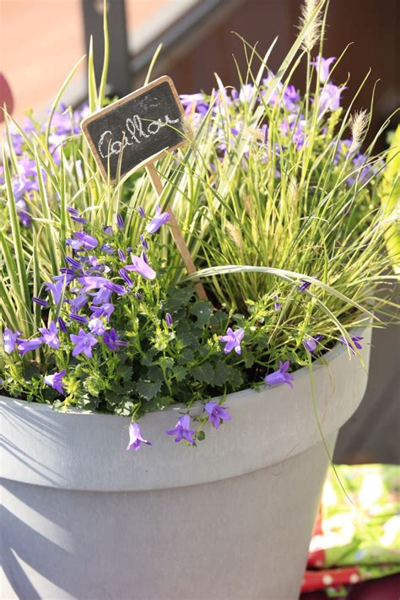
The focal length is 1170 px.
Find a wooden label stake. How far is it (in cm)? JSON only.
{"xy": [141, 142], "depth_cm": 103.3}
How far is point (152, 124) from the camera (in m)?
1.03
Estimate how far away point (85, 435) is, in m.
0.99
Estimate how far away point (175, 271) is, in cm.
112.9
